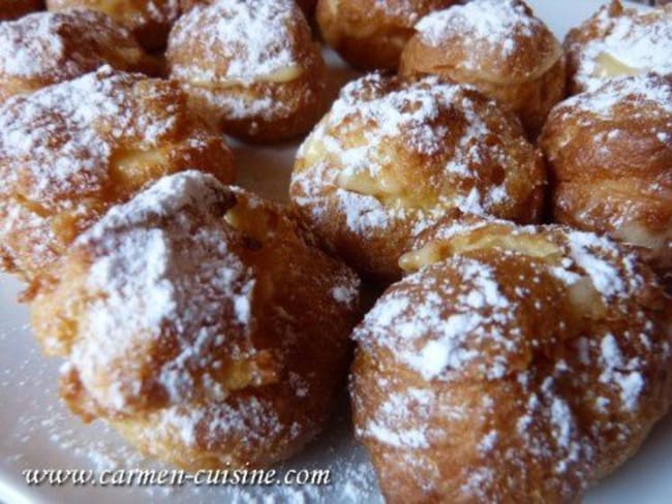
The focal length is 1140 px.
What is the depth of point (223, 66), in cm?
25.0
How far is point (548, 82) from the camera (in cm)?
25.0
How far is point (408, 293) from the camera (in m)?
0.186
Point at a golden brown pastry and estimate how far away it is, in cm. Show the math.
Position in the image: (200, 326)
Endpoints: (48, 277), (345, 373)
Size in the image = √((345 - 48)² + (373 - 277)²) = 312 px
Physical size ≈ 5.0 cm
Distance from the camera = focal length · physical size / size in the image = 1140 · 5.0 / 312 = 18.3 cm
